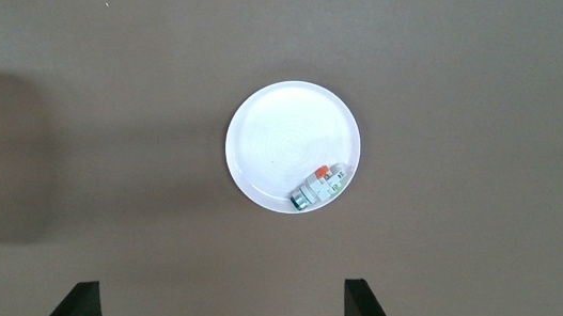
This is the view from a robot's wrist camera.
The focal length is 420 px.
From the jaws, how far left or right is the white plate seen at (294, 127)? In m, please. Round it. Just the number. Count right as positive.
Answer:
0.08
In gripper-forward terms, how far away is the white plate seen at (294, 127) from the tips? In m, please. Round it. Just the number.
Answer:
0.42
